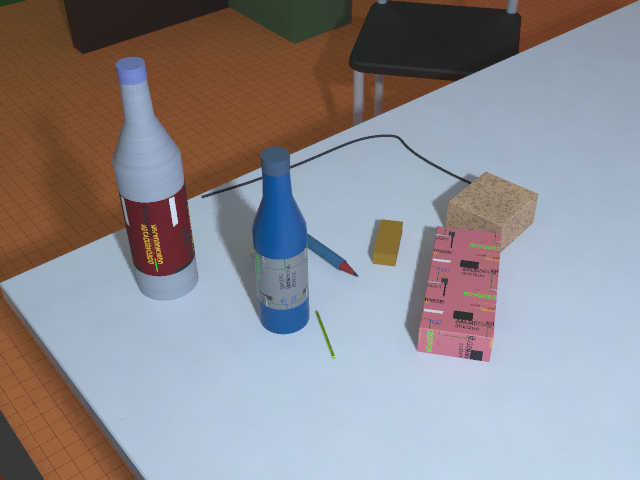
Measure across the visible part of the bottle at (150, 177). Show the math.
Physical size: about 7.4 cm
Edges: (117, 185), (182, 171)
Size in the image = sqrt((182 - 117)^2 + (185 - 171)^2) = 66 px
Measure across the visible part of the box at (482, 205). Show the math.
Physical size: about 10.2 cm
Edges: (458, 194), (527, 226)
Size in the image = sqrt((527 - 458)^2 + (226 - 194)^2) = 76 px
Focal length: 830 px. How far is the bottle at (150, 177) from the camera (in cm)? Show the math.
Distance from the camera = focal length * physical size / size in the image = 830 * 7.4 / 66 = 93.1 cm
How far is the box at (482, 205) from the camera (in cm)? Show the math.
Distance from the camera = focal length * physical size / size in the image = 830 * 10.2 / 76 = 111.4 cm
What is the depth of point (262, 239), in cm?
88.4
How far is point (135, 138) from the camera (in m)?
0.887
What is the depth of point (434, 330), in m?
0.915
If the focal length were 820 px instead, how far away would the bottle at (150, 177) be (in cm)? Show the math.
Distance from the camera = focal length * physical size / size in the image = 820 * 7.4 / 66 = 91.9 cm
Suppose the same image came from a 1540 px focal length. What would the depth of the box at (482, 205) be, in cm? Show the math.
Distance from the camera = focal length * physical size / size in the image = 1540 * 10.2 / 76 = 206.7 cm
